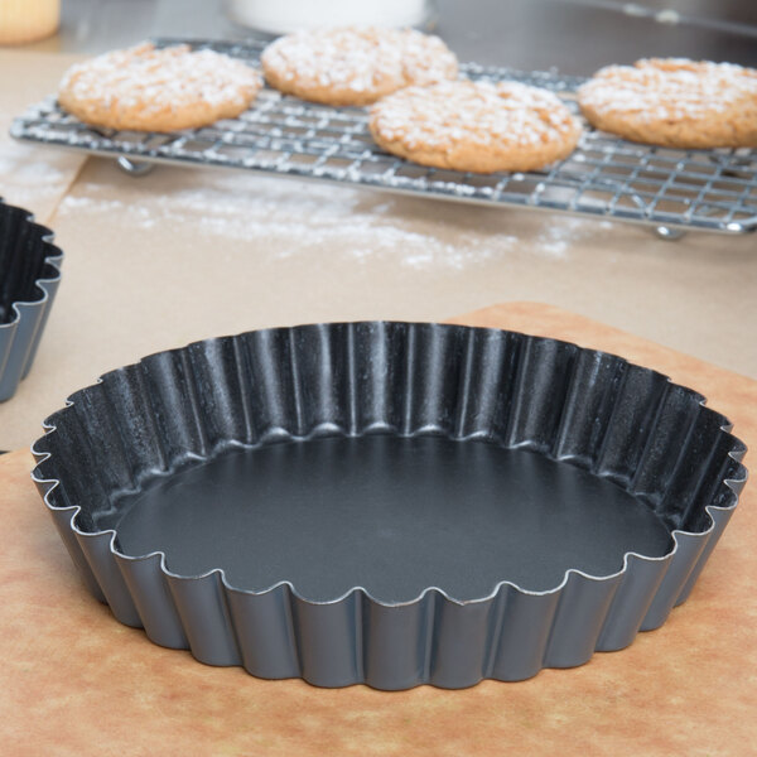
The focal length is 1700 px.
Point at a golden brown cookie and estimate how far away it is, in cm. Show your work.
Pixel: (476, 126)
Opposite edges: (370, 121), (579, 131)
Apparent size = √((579 − 370)² + (131 − 121)²) = 209 px
True size ≈ 8.9 cm
Distance from the camera = focal length × true size ÷ apparent size = 1700 × 8.9 ÷ 209 = 72.4 cm
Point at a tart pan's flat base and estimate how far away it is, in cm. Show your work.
Pixel: (385, 516)
Opposite edges: (102, 516), (668, 531)
Apparent size = √((668 − 102)² + (531 − 516)²) = 566 px
True size ≈ 15.4 cm
Distance from the camera = focal length × true size ÷ apparent size = 1700 × 15.4 ÷ 566 = 46.3 cm
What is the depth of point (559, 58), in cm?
100.5
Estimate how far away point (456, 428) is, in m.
0.506
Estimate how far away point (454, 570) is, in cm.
44.2
